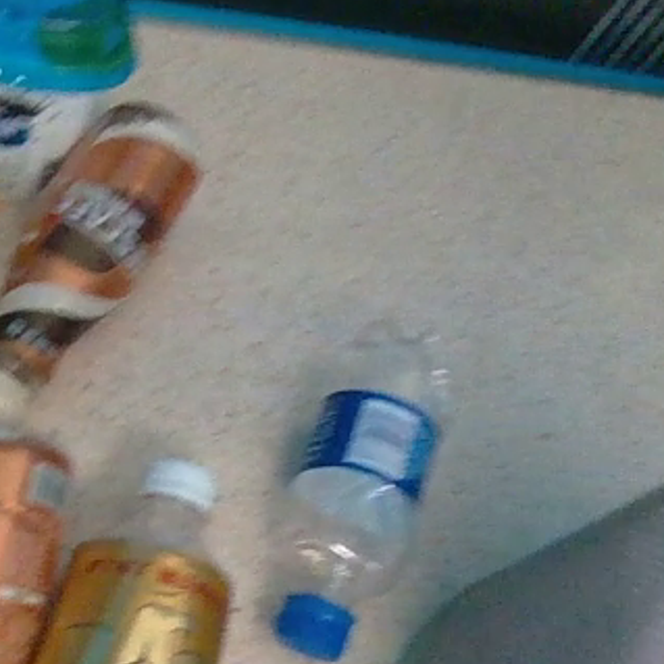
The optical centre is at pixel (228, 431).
**What translation vector, in metres, points from the camera to the blue-lidded white cup? Axes: x right, y down, z forward.**
(-0.083, -0.160, 0.316)

**How is the blue-capped bottle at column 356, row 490 positioned relative to the camera? Give its x, y, z in metres, where the axes are x right, y down, z forward.**
(0.054, 0.025, 0.341)

